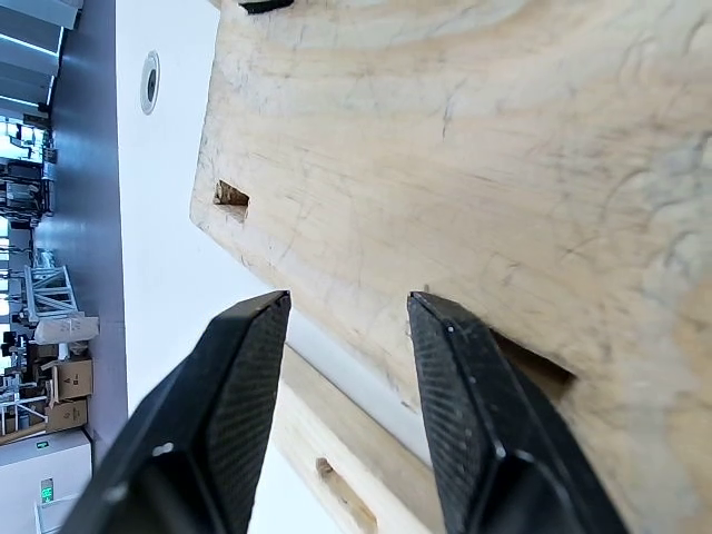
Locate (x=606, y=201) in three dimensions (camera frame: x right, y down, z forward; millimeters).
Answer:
(53, -17, 71)

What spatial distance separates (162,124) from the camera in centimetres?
30.1

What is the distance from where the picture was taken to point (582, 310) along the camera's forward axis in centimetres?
7.4

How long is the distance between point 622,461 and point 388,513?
0.071 metres

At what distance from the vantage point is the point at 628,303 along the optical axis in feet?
0.227

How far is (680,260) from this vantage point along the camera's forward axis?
65 mm

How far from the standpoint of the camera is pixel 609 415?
72 millimetres

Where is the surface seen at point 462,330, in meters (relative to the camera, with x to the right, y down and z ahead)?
(0.022, 0.010, 0.069)

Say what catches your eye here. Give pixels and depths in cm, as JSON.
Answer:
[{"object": "board", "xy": [467, 144], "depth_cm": 8.8}]

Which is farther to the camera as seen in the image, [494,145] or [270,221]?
[270,221]

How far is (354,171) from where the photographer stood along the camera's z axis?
0.112 meters

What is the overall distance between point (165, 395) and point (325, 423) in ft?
0.263

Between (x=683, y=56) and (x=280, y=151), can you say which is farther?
(x=280, y=151)

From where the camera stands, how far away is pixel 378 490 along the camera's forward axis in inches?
4.43

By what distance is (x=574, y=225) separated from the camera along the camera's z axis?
0.074 meters

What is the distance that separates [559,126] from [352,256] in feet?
0.217

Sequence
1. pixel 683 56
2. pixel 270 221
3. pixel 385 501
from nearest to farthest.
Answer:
1. pixel 683 56
2. pixel 385 501
3. pixel 270 221

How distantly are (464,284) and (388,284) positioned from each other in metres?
0.025
